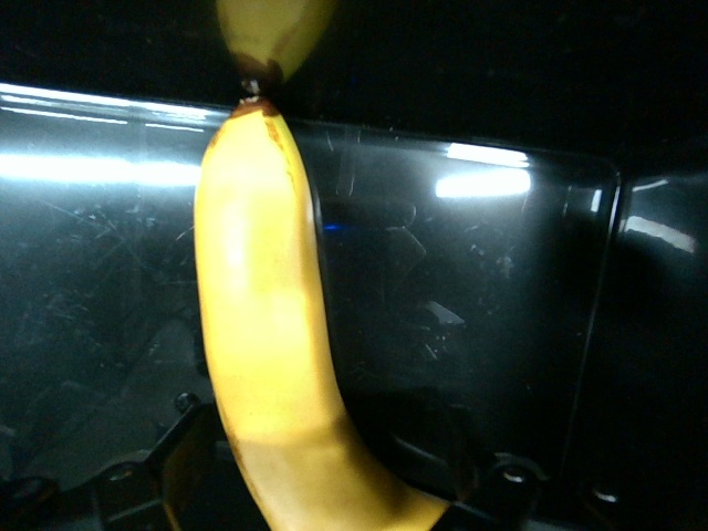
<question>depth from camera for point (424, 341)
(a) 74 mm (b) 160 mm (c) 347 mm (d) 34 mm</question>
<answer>(b) 160 mm</answer>
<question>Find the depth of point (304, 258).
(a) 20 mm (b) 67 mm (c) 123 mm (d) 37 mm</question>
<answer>(c) 123 mm</answer>
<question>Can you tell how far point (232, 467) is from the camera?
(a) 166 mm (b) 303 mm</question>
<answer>(a) 166 mm</answer>
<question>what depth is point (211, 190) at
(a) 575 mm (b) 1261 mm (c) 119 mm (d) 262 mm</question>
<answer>(c) 119 mm</answer>
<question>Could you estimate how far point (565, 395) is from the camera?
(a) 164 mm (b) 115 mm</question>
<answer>(a) 164 mm</answer>
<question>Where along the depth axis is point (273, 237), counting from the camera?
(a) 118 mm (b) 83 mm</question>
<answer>(a) 118 mm</answer>
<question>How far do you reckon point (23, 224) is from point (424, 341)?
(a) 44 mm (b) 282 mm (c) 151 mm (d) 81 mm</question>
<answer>(c) 151 mm</answer>
